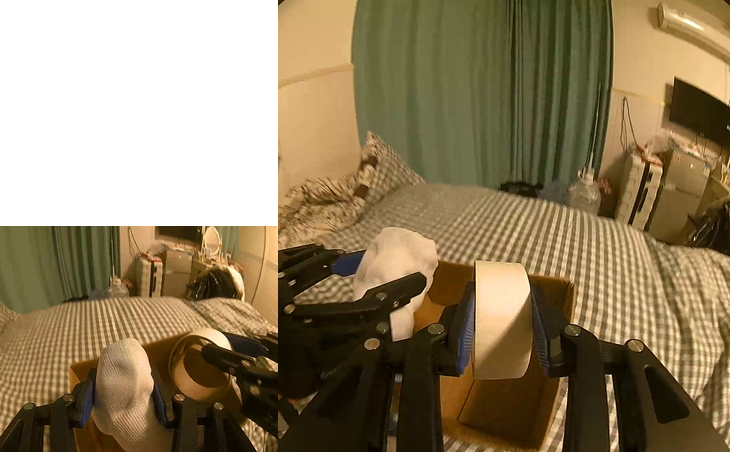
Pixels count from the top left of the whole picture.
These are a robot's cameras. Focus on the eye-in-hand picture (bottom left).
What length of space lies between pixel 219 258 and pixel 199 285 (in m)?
1.289

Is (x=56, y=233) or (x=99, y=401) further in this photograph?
(x=56, y=233)

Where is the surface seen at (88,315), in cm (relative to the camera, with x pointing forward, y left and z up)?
(42.7, 16.7, 7.8)

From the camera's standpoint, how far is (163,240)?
1.632 m

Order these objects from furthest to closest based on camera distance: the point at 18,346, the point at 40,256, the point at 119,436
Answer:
1. the point at 40,256
2. the point at 18,346
3. the point at 119,436

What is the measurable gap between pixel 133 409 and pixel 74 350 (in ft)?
0.969

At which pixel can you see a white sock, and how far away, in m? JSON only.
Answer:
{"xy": [125, 385], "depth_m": 0.085}

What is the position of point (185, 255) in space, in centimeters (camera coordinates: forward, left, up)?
(151.4, -64.7, 109.2)

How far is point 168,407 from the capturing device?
0.235 ft

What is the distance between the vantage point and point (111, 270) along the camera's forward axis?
1871 millimetres

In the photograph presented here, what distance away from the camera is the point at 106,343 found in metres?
0.345

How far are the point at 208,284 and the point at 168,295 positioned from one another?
755 millimetres

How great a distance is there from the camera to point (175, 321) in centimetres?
42.9

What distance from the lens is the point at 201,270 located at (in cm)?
163.1

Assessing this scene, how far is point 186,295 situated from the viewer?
156.0 cm

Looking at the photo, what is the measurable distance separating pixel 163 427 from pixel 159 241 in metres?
2.171

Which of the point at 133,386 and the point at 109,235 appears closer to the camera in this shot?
the point at 133,386

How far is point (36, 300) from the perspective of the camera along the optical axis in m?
1.002
